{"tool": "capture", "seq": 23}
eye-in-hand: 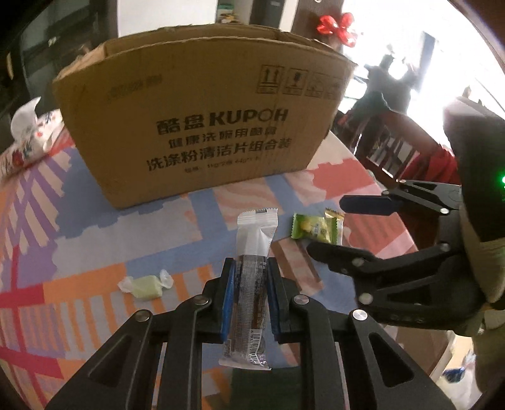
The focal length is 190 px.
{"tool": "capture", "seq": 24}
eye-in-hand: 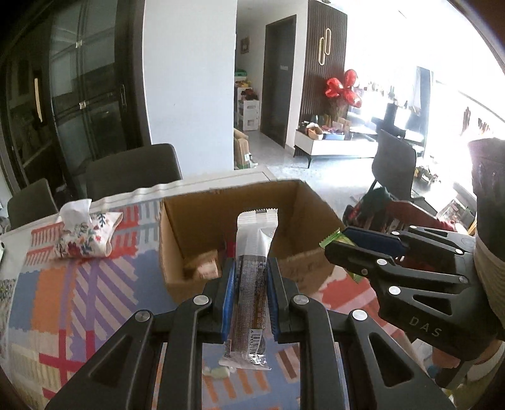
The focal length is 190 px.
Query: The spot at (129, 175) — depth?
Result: About 0.556 metres
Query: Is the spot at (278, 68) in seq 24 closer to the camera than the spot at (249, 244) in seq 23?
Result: No
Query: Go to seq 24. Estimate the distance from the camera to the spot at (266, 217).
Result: About 0.133 metres
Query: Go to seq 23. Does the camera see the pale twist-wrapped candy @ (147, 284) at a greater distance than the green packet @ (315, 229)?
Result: No
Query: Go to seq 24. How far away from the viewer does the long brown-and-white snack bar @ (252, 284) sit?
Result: About 0.109 metres
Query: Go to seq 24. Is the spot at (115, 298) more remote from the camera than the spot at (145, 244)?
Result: No
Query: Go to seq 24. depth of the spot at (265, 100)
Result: About 2.978 metres
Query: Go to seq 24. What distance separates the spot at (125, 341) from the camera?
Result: About 0.052 metres
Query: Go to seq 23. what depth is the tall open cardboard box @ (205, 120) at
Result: About 0.123 metres
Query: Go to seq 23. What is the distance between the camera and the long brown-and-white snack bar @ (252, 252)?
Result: About 0.115 metres
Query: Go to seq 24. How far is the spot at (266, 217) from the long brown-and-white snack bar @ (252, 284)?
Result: About 0.046 metres
